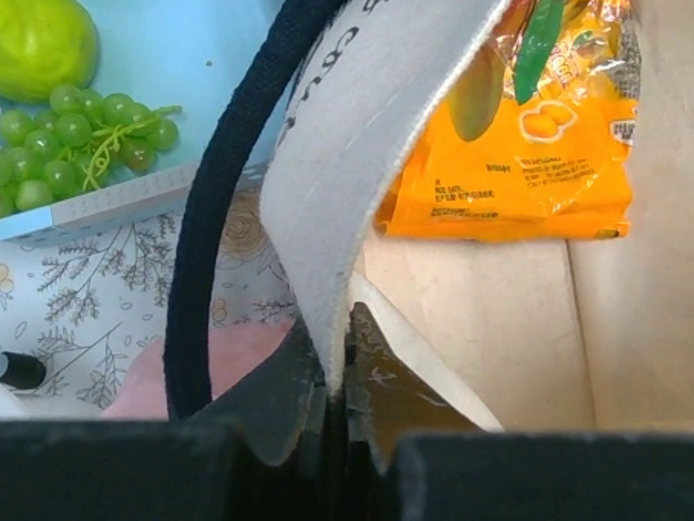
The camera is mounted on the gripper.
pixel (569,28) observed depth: 324 mm.
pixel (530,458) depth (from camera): 33 mm.
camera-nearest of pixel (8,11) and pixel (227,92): Pixel (8,11).
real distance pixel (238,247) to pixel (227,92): 97 mm.
